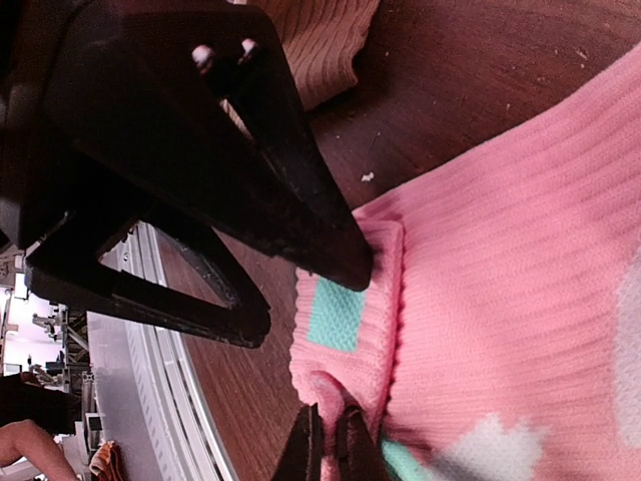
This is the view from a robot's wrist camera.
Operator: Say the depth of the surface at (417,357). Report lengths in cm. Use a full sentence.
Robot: The surface at (417,357) has a depth from the camera of 7.8 centimeters.
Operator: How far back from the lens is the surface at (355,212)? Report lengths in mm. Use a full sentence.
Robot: The camera is separated from the surface at (355,212) by 108 millimeters.
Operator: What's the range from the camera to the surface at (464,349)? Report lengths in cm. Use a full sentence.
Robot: The surface at (464,349) sits 7.0 centimeters from the camera.
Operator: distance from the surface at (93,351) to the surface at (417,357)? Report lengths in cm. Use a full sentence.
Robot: The Euclidean distance from the surface at (93,351) to the surface at (417,357) measures 75.3 centimeters.
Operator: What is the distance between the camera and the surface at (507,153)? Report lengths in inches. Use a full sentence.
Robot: The range from the camera to the surface at (507,153) is 2.8 inches.
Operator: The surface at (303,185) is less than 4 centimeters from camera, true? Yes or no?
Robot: no
